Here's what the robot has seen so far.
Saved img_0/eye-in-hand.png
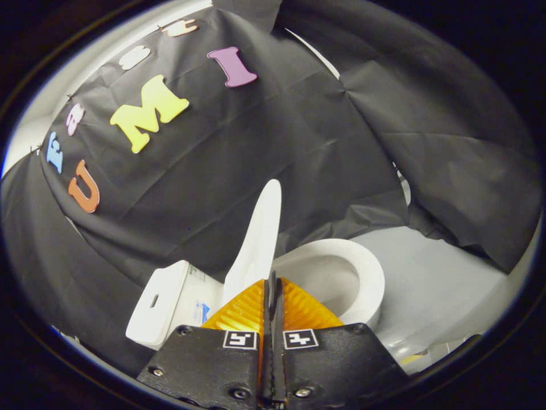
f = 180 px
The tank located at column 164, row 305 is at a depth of 33 cm.
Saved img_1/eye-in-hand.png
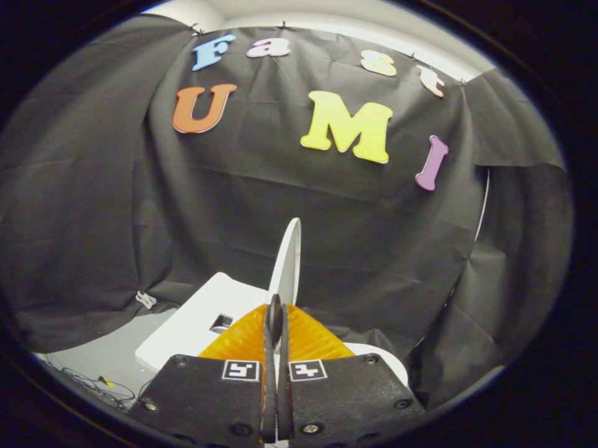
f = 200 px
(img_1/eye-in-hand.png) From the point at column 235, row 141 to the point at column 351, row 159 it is 53 cm.
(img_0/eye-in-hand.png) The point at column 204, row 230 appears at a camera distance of 101 cm.
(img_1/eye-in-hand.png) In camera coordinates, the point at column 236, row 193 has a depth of 90 cm.
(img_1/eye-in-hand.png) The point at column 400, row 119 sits 75 cm from the camera.
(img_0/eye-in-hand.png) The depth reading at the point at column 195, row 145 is 80 cm.
